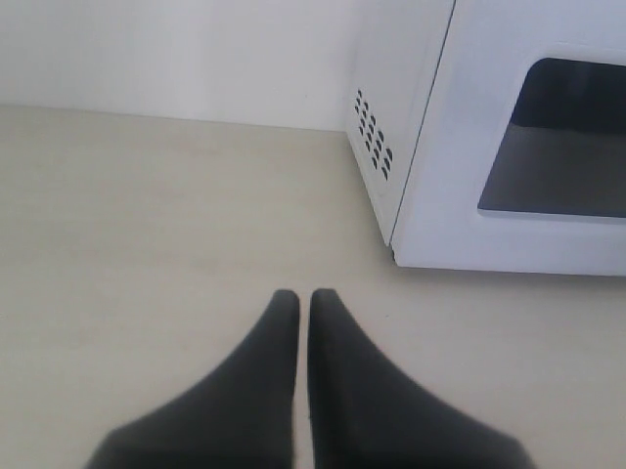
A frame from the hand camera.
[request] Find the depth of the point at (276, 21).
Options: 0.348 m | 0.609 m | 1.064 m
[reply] 0.609 m
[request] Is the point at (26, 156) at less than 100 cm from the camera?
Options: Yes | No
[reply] Yes
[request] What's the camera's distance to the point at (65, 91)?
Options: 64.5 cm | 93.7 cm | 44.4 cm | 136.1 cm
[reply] 64.5 cm
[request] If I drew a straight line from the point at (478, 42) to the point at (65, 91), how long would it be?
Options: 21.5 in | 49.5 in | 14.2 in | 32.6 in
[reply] 21.5 in
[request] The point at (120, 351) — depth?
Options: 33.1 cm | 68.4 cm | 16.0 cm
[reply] 33.1 cm
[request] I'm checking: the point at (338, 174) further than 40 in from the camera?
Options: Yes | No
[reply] No
